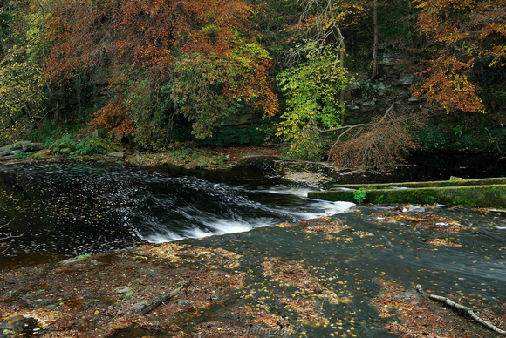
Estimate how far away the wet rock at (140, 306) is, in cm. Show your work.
Opposite edges: (134, 310), (146, 301)
Real size: about 20.7 cm
Size in pixels = sqrt((146 - 134)^2 + (310 - 301)^2) = 15 px
Focal length: about 370 px
Distance from the camera = focal length * real size / size in pixels = 370 * 20.7 / 15 = 510.6 cm
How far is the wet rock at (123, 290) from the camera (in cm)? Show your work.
Opposite edges: (114, 291), (130, 288)
Real size: about 25.1 cm
Size in pixels = sqrt((130 - 114)^2 + (291 - 288)^2) = 16 px
Distance from the camera = focal length * real size / size in pixels = 370 * 25.1 / 16 = 580.4 cm
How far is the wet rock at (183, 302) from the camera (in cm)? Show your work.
Opposite edges: (175, 301), (191, 302)
Real size: about 22.8 cm
Size in pixels = sqrt((191 - 175)^2 + (302 - 301)^2) = 16 px
Distance from the camera = focal length * real size / size in pixels = 370 * 22.8 / 16 = 527.2 cm
